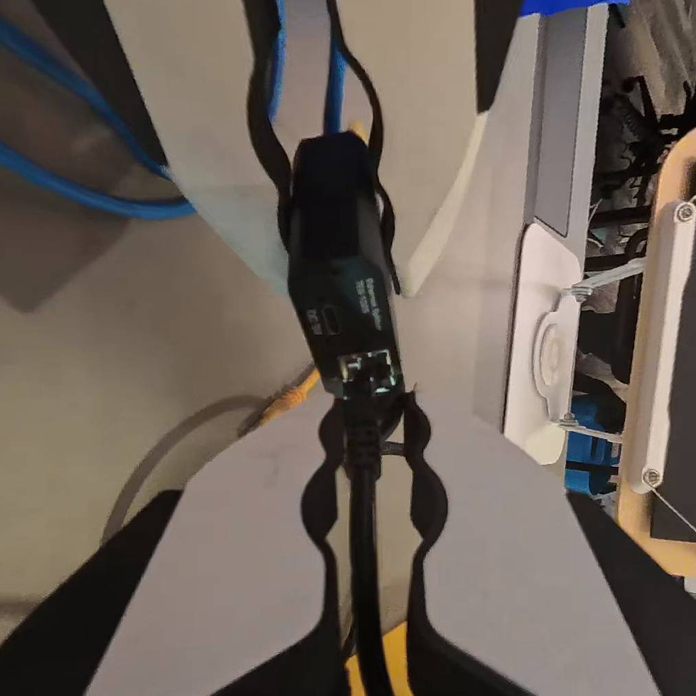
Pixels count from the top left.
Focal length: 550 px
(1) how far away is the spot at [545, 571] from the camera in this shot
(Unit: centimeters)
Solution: 7.4 cm.
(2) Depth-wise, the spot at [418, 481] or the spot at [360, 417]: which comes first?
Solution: The spot at [418, 481].
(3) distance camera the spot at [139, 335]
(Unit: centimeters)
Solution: 22.9 cm.
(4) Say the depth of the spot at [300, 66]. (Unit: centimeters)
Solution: 30.0 cm.
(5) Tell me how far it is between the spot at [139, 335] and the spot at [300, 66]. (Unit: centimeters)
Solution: 16.0 cm.
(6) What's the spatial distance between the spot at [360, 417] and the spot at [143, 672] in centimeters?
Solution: 7.8 cm.
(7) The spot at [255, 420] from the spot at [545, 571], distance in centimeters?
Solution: 21.2 cm.
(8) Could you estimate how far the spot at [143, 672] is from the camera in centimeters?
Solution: 6.1 cm.
